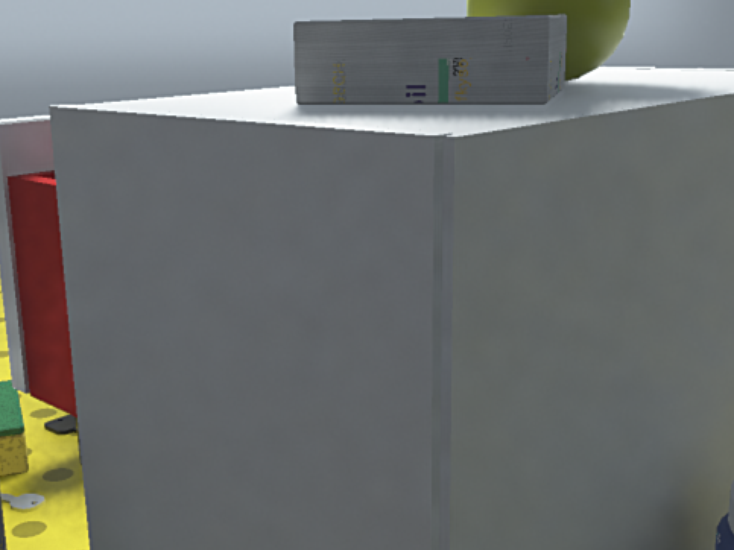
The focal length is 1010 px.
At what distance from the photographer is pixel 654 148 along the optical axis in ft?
1.080

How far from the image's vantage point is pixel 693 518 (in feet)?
1.330

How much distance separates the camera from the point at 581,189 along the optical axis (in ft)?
0.982

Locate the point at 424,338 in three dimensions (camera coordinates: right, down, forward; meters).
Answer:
(0.015, 0.017, 0.264)

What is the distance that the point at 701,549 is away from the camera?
0.417m

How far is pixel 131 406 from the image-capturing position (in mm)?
367

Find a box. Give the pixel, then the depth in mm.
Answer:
(430,61), 339 mm

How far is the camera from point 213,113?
0.329 m

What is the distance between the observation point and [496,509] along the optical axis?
29.3 cm

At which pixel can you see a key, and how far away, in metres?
[23,502], 0.644 metres

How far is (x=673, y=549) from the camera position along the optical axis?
39.5cm
